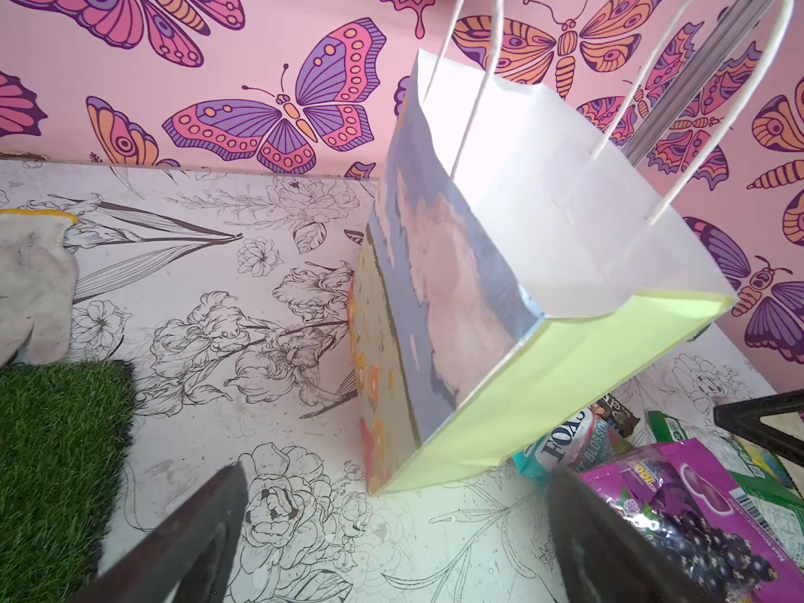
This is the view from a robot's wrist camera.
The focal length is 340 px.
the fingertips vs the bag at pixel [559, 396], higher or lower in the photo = lower
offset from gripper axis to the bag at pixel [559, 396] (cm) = right 8, then down 4
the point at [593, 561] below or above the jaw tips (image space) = below
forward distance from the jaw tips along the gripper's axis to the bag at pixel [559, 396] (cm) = 7
